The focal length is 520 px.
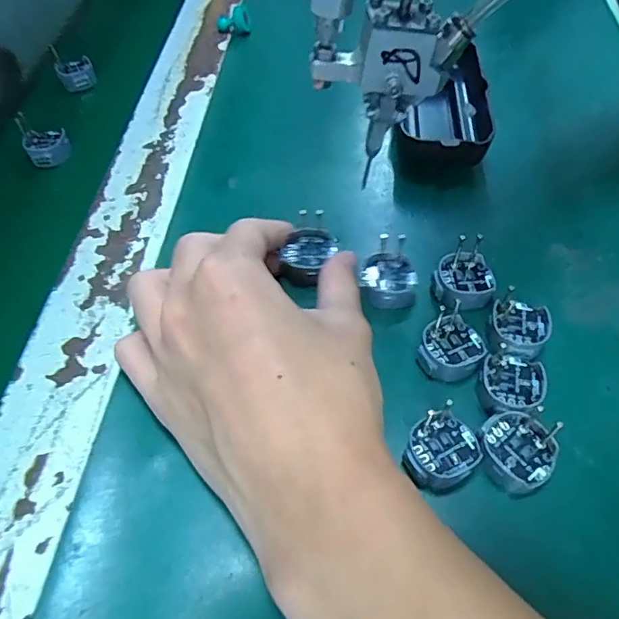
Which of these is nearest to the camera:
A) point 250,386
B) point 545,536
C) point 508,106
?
point 250,386

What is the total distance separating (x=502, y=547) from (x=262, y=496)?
0.306 feet

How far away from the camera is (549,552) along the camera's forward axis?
186 millimetres

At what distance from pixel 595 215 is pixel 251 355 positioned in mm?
217

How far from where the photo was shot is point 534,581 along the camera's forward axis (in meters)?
0.180

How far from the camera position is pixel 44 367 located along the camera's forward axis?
23.4 centimetres

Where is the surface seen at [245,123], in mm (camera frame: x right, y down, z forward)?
(-43, -124, 344)

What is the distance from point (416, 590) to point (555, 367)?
12.9 cm

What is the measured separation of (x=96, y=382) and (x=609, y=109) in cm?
35.2

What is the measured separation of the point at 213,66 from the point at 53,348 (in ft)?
0.801

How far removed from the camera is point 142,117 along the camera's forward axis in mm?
344

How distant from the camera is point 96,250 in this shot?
0.903 ft

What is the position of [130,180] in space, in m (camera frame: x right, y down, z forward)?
(-0.107, -0.077, 0.307)

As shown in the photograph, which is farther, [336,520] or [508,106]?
[508,106]

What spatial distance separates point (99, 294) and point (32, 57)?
1.423 m

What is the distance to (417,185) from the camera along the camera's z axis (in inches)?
11.59

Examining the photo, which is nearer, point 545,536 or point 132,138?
point 545,536

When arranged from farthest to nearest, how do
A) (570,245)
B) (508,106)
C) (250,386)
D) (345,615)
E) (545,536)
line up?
(508,106)
(570,245)
(545,536)
(250,386)
(345,615)

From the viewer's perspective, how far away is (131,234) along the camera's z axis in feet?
0.919

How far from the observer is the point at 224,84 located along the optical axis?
368mm

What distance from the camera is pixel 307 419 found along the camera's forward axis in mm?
161

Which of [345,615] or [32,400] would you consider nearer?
[345,615]

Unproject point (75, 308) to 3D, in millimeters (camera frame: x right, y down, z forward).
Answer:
(-115, 0, 253)
